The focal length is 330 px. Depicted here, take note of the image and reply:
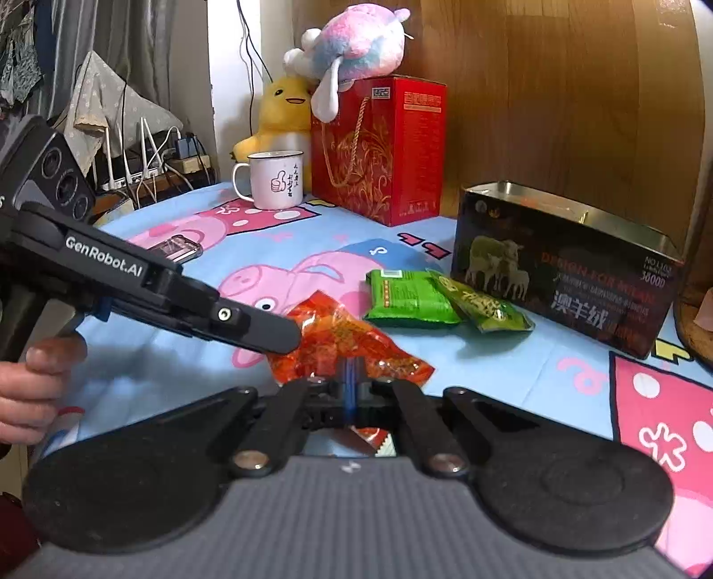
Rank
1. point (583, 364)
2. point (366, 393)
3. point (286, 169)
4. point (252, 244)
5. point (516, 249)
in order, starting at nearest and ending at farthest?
point (366, 393) < point (583, 364) < point (516, 249) < point (252, 244) < point (286, 169)

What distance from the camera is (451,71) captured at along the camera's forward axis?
0.400 metres

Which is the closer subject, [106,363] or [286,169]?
[106,363]

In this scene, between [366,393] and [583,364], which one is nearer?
[366,393]

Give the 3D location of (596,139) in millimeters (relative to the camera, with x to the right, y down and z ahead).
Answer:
(299, -176, 288)

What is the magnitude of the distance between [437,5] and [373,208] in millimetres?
347

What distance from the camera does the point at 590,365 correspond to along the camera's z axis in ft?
0.612

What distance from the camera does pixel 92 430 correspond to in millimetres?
149

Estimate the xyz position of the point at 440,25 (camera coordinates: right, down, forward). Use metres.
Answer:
(0.139, -0.391, 0.373)

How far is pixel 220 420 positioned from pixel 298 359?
90 mm

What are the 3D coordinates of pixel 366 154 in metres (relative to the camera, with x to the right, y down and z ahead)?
(0.025, -0.178, 0.428)

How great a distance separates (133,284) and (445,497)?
107 mm

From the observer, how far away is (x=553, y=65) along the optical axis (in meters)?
0.282

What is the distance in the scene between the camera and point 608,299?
19.6cm

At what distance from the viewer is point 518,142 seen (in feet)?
1.226

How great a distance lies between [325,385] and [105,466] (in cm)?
6.8

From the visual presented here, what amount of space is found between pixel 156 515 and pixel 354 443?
11.7cm

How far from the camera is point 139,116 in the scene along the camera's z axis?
2.116ft

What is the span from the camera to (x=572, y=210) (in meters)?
0.292

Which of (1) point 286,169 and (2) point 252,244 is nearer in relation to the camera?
(2) point 252,244

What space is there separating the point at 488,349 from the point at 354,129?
349mm

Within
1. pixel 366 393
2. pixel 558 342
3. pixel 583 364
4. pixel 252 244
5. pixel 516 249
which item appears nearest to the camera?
pixel 366 393

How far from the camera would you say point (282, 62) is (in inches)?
26.01
